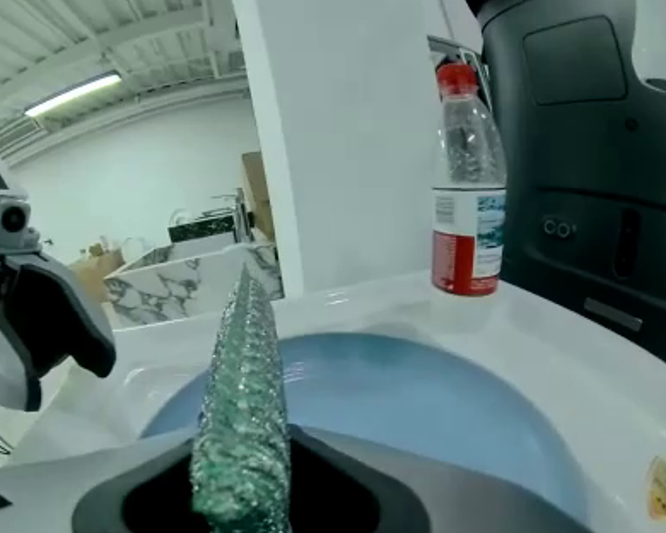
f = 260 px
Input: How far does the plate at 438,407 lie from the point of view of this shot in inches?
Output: About 6.7 inches
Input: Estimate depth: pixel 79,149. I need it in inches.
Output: About 96.4 inches
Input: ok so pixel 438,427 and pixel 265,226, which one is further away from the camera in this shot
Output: Pixel 265,226
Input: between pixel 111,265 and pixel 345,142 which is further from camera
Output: Pixel 111,265
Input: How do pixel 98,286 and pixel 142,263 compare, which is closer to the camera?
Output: Pixel 142,263
